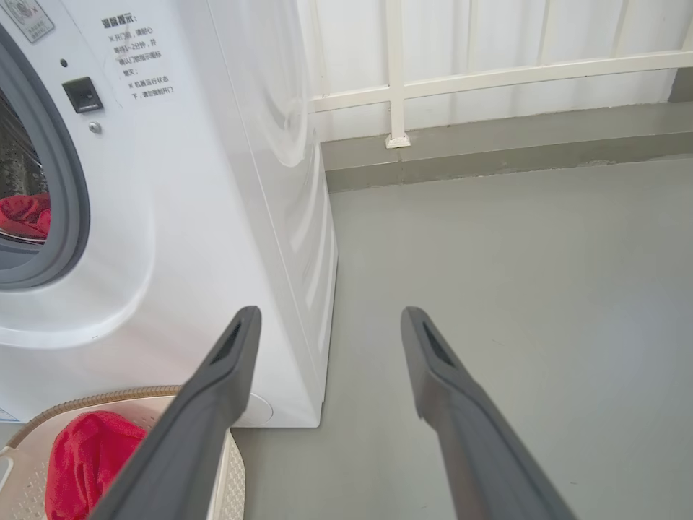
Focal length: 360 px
Checking the point at (489,438) against the point at (19,55), the farther from the camera turns out to be the point at (19,55).
In this image, the depth of the point at (245,248) is roughly 29.4 centimetres.
The depth of the point at (353,113) is 121.3 centimetres.
Of the point at (443,217) and the point at (184,258), nearest the camera position is the point at (184,258).
Taking depth into account, the point at (245,248) and the point at (19,55) are 20.1 centimetres apart.
Measured from the camera, the point at (604,174) is 98.4 centimetres away.
In the real scene, the point at (443,217) and the point at (353,113) are separated by 52.2 centimetres, point to point.
Taking depth into account, the point at (604,174) and the point at (184,258) are 108.7 centimetres apart.
